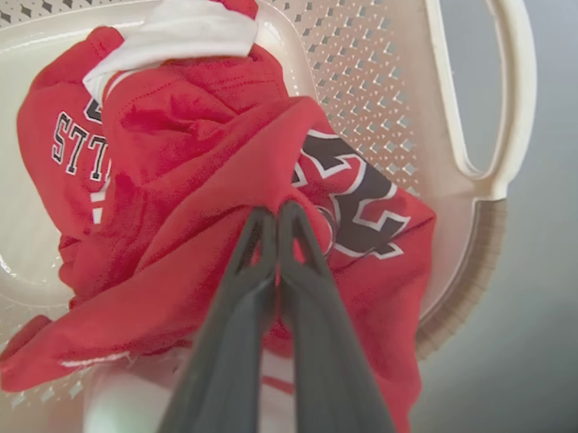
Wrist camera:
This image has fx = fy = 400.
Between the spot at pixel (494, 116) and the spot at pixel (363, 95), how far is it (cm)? 15.0 centimetres.
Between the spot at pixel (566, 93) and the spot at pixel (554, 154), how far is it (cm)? 5.5 centimetres.
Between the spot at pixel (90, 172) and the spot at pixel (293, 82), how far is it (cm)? 15.2 centimetres.
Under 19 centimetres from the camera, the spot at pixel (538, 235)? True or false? False.
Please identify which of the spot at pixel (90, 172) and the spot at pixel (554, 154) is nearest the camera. The spot at pixel (90, 172).
